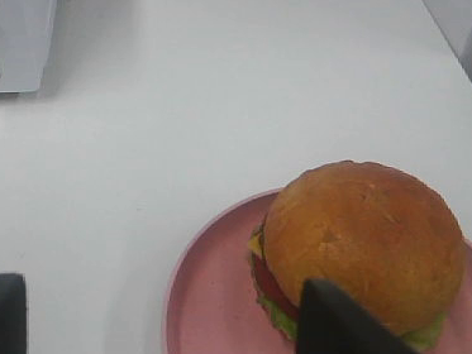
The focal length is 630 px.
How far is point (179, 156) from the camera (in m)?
0.484
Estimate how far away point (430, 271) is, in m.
0.303
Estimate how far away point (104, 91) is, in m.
0.540
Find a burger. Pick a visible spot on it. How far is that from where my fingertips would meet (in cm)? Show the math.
Where the fingertips would meet: pixel (168, 320), depth ~ 12.0 cm
Burger: pixel (363, 237), depth ~ 30.7 cm
Ahead = object depth - fingertip depth = 30.7 - 12.0 = 18.7 cm
Right of the fingertips ~ 9.5 cm
Down from the fingertips ~ 0.8 cm
Distance = sqrt(ahead**2 + right**2 + down**2) = sqrt(18.7**2 + 9.5**2 + 0.8**2) = 21.0 cm
